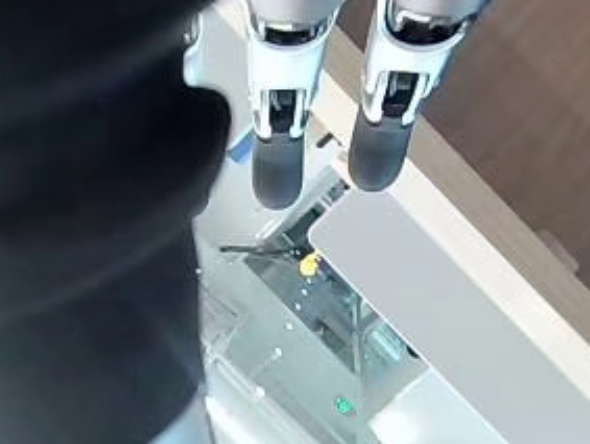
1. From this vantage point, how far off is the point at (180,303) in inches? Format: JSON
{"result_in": 2.1}
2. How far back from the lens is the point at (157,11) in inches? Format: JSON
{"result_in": 1.9}
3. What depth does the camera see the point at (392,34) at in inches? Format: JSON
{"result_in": 5.6}
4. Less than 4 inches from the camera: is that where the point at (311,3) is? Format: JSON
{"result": false}
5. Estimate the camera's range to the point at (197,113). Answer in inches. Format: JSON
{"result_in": 2.1}
